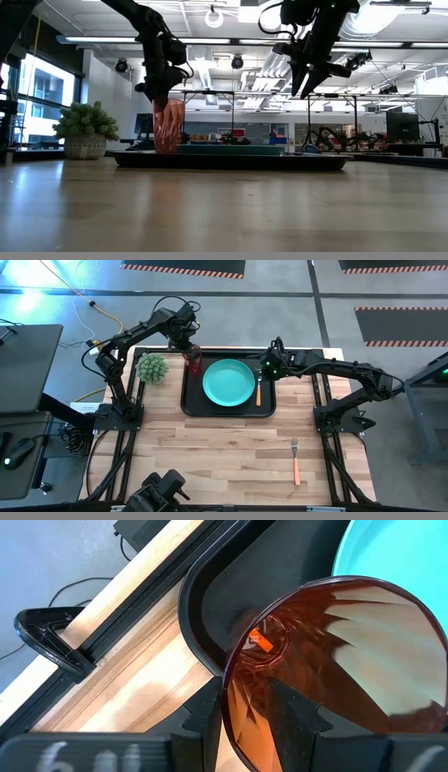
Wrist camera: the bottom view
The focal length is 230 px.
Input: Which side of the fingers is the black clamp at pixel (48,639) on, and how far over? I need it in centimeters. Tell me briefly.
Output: Around 17.0 centimeters to the left.
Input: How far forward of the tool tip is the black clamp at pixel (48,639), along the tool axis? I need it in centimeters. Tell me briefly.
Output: I'd say 9.5 centimeters.
